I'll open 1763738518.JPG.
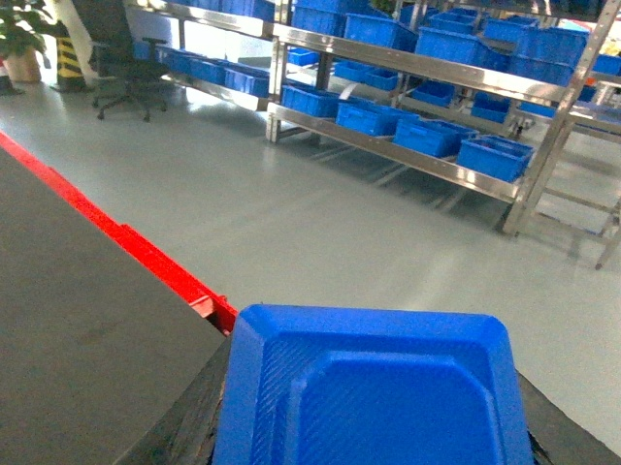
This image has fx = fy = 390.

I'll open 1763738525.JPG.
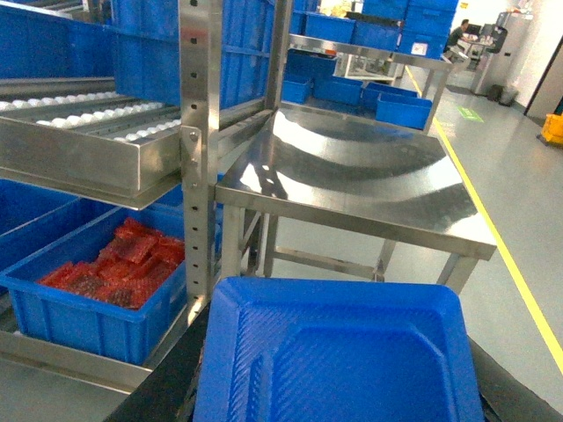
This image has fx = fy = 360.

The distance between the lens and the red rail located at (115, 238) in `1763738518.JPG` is 60 cm.
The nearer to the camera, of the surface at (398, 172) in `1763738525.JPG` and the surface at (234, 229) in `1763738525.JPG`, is the surface at (234, 229) in `1763738525.JPG`.
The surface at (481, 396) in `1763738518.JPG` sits 6 cm from the camera.
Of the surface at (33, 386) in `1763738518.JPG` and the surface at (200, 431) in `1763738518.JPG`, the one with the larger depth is the surface at (33, 386) in `1763738518.JPG`.
